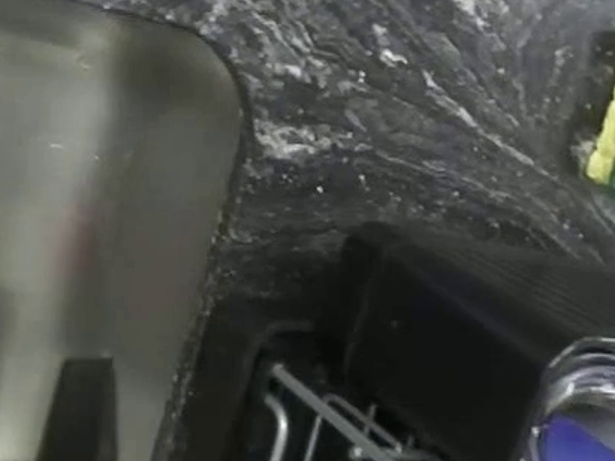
distance camera to the spot at pixel x=374, y=400 ... 37.7 cm.
lens-to-spot at pixel x=560, y=169 distance ... 51.5 cm.
the spot at pixel x=44, y=187 camera depth ... 52.9 cm.
camera-to-spot at pixel x=78, y=336 distance ... 54.3 cm.
the spot at pixel x=142, y=319 depth (from camera) ... 49.4 cm.
